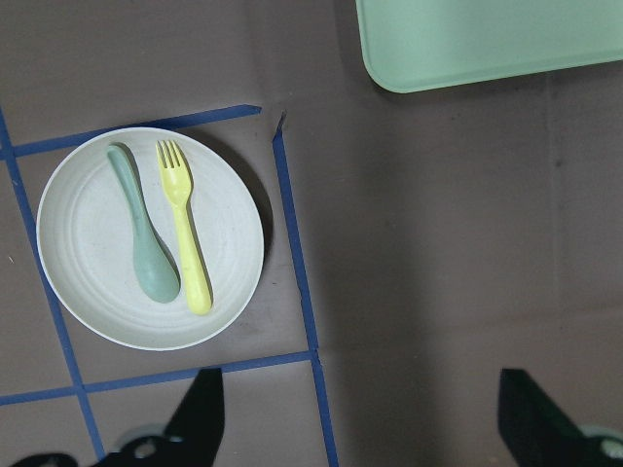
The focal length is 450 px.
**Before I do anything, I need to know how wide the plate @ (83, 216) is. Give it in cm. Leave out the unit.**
20.5

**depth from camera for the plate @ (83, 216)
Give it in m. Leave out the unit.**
0.420

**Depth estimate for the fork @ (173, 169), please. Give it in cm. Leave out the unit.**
40.1

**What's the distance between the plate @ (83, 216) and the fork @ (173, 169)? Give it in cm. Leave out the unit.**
10.1

